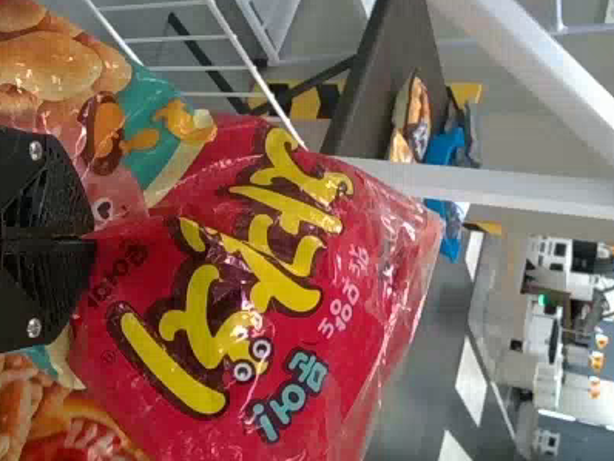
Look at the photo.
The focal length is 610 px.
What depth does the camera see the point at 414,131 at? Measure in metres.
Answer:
Somewhere near 1.27 m.
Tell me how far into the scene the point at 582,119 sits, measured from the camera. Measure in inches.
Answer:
Estimated at 10 in.
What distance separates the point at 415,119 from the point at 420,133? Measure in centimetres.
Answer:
It's about 4 cm.
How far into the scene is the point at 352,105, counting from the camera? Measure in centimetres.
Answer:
113 cm or so.
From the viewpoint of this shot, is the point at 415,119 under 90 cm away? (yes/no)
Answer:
no
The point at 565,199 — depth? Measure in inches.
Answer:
The camera is 12 in from the point at 565,199.
